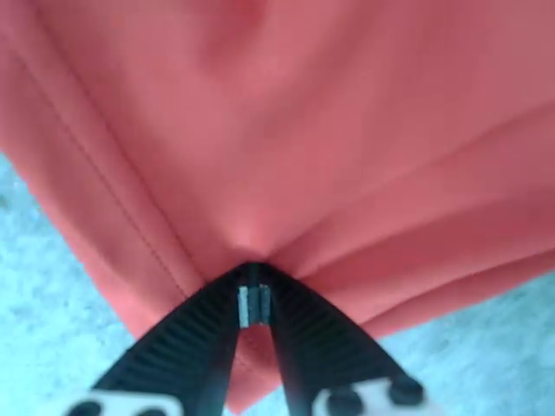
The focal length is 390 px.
From the lens, the spot at pixel (x=42, y=300) is about 11 centimeters away.
From the lens, the spot at pixel (x=213, y=206) is about 11 centimeters away.
From the lens, the spot at pixel (x=318, y=28) is about 9 centimeters away.
From the lens, the spot at pixel (x=366, y=282) is about 12 centimeters away.
From the lens, the spot at pixel (x=287, y=137) is about 10 centimeters away.
From the lens, the spot at pixel (x=508, y=310) is about 14 centimeters away.
